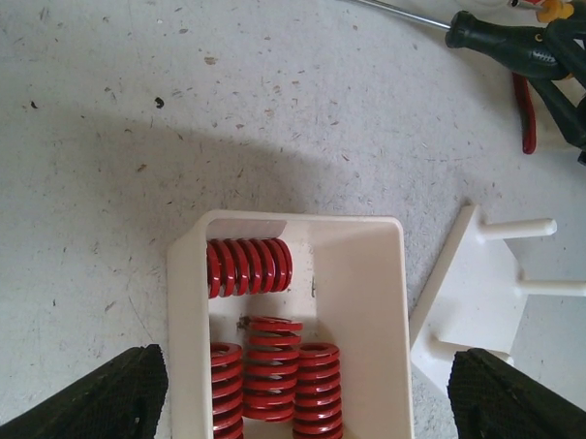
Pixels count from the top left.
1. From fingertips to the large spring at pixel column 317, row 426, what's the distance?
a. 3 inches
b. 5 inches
b
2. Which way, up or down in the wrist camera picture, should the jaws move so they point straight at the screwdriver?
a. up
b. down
a
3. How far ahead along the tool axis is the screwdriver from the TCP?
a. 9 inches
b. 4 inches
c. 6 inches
a
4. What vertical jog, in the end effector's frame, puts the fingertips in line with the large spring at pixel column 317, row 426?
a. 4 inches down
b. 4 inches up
a
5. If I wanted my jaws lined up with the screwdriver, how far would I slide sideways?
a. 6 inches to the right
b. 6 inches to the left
a
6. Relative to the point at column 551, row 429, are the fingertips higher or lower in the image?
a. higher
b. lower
a
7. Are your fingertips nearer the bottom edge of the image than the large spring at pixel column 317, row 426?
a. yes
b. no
b
